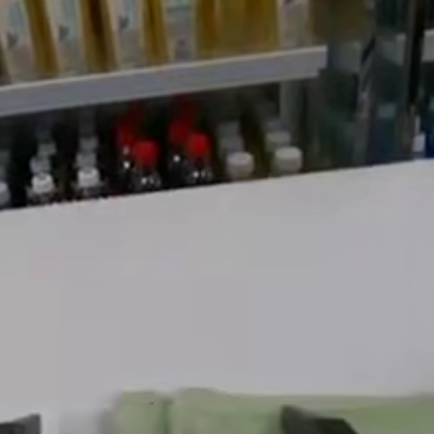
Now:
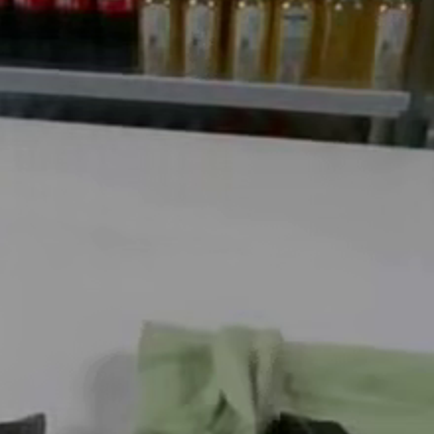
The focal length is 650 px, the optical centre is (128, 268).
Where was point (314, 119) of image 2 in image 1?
[219, 90]
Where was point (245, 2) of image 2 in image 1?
out of view
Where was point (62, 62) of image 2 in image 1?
out of view
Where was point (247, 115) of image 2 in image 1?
[143, 101]
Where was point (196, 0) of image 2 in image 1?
out of view
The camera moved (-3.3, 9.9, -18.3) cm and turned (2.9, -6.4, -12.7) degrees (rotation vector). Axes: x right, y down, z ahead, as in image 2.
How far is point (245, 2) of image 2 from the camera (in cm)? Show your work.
In image 1: out of view, so can't triangulate
Depth by eye ≈ 101.5 cm
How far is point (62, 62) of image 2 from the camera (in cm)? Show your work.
In image 1: out of view, so can't triangulate
Depth by eye ≈ 109.7 cm
